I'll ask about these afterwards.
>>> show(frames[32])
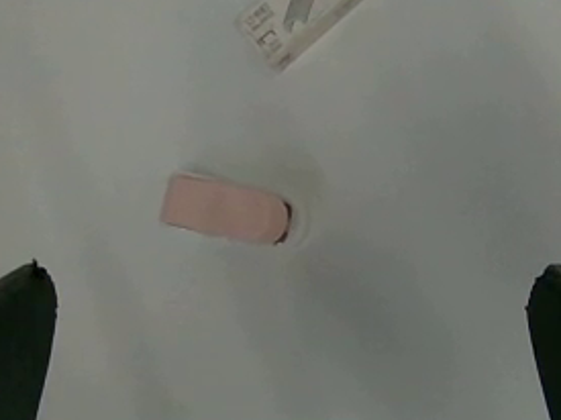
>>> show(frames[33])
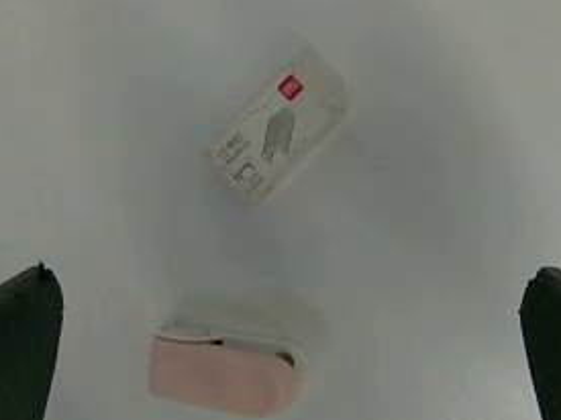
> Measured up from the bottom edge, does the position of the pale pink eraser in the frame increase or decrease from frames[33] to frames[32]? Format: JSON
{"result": "increase"}
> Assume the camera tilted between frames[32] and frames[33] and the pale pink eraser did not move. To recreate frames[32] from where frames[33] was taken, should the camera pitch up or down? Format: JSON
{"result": "down"}
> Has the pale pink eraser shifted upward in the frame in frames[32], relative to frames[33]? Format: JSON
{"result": "yes"}
